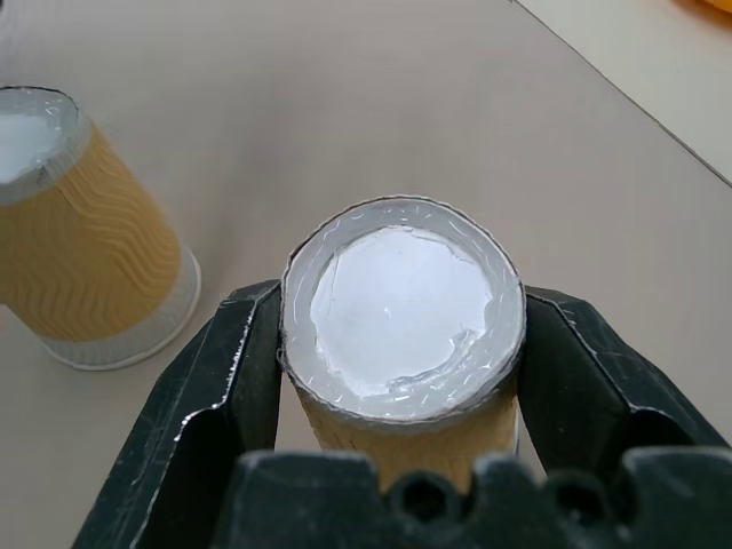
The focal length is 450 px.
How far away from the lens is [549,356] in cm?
7.9

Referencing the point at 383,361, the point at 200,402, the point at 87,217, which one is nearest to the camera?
the point at 200,402

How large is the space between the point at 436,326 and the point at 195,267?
151mm

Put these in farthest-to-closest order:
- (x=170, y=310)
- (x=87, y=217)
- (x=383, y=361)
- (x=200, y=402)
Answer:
1. (x=170, y=310)
2. (x=87, y=217)
3. (x=383, y=361)
4. (x=200, y=402)

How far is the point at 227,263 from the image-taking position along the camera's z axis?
8.63 inches

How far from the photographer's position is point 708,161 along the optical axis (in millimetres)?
261

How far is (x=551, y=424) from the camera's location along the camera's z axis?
0.078 metres

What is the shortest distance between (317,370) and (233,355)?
2.2 cm

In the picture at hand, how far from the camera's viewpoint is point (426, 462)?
3.26 inches

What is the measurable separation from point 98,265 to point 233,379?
11.7 cm

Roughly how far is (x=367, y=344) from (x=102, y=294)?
0.120 metres

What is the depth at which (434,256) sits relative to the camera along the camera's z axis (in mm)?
97

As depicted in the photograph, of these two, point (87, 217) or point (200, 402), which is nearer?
point (200, 402)

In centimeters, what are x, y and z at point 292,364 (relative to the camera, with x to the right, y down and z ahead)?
(-1.3, 1.7, 8.6)

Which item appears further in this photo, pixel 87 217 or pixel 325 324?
pixel 87 217

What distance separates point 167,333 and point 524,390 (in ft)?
0.509

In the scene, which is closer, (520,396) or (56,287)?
(520,396)

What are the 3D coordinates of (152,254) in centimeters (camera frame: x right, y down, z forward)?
(-7.9, -0.7, 17.1)

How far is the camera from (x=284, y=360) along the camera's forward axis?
8.7 cm

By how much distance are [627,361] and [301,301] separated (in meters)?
0.059

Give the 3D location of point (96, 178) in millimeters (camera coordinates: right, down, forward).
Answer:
(-85, -30, 143)

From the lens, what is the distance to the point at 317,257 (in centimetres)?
9.9

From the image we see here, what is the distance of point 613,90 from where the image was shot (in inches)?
12.32
